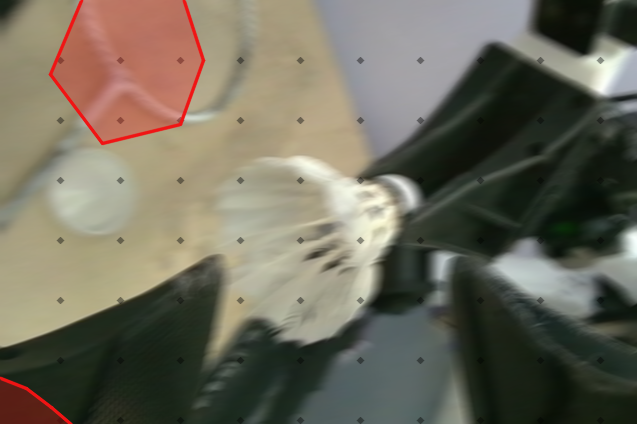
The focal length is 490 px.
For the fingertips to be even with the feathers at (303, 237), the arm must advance 20 millimeters.
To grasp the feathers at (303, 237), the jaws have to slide left.
